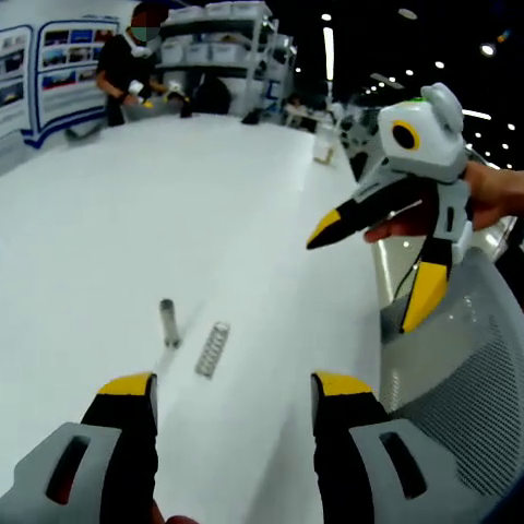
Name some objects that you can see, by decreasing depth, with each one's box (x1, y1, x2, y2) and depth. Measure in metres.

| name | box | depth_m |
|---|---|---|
| white storage bin | [219, 78, 264, 115] | 1.847 |
| black backpack | [192, 74, 231, 115] | 1.767 |
| clear plastic container | [313, 122, 336, 165] | 0.646 |
| metal spring | [195, 322, 230, 379] | 0.203 |
| metal cylinder | [159, 299, 180, 348] | 0.191 |

